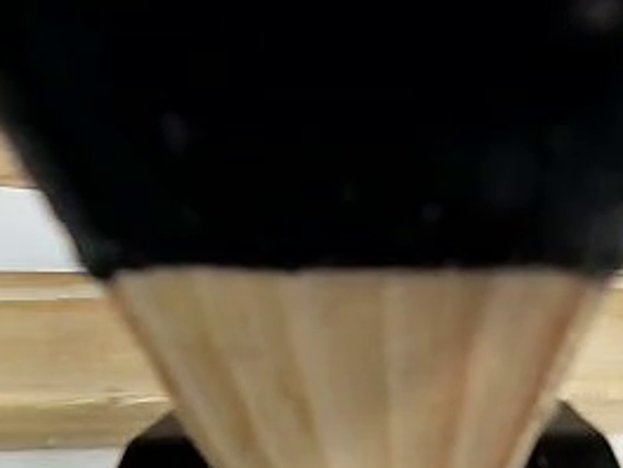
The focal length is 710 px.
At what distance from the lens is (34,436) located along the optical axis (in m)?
0.148

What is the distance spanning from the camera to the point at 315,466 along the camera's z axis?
5.9cm

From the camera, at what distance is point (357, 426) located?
5.5 centimetres

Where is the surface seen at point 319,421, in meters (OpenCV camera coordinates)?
(0.001, 0.015, 0.055)

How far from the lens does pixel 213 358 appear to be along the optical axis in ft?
0.171

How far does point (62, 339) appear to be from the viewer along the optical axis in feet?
0.506

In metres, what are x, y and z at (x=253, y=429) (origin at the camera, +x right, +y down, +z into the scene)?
(-0.005, 0.015, 0.056)

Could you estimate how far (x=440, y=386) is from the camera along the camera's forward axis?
0.052 metres

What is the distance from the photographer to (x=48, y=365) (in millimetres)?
150

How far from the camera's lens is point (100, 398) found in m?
0.145

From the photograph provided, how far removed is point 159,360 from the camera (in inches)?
2.12

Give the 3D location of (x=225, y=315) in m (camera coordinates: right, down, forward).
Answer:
(-0.006, 0.006, 0.049)
